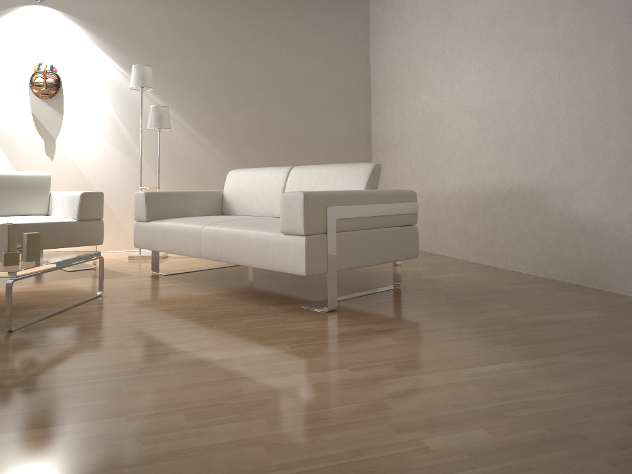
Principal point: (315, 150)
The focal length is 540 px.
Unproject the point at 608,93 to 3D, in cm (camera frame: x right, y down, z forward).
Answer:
(164, -32, 303)

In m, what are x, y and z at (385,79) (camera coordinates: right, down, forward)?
(0.73, -0.75, 5.70)

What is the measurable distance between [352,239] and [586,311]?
1144 millimetres

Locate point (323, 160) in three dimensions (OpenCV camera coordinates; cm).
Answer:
(8, 11, 580)

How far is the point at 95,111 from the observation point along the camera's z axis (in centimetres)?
509

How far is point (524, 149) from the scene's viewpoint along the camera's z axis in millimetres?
3677

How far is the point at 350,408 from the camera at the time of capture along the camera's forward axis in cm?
147

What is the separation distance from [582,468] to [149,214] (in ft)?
9.96

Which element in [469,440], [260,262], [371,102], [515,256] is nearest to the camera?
[469,440]

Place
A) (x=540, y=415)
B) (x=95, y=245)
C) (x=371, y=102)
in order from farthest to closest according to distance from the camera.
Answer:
(x=371, y=102) > (x=95, y=245) > (x=540, y=415)

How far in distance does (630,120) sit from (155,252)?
10.3 ft

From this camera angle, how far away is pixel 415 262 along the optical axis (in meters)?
4.20

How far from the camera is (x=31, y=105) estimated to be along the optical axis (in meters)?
4.92

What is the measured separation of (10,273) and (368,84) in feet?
14.3

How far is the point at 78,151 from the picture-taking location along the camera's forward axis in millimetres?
5019

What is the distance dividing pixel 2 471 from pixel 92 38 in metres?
4.57

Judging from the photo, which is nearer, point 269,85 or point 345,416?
point 345,416

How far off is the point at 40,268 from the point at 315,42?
398 centimetres

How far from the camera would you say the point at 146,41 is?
5.28 metres

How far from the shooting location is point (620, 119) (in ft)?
9.70

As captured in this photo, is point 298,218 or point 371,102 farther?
point 371,102

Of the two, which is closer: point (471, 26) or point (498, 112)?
point (498, 112)

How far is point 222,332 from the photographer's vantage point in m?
2.25
